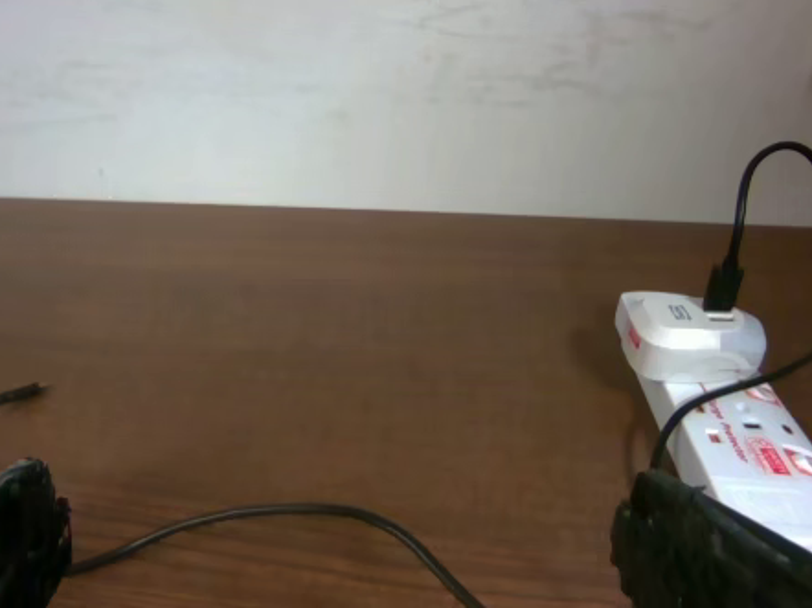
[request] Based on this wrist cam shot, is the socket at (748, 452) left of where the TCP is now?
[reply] No
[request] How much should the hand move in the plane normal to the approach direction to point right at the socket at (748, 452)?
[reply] Right: 19.8 centimetres; down: 12.9 centimetres
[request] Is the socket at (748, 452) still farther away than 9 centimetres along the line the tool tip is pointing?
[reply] Yes
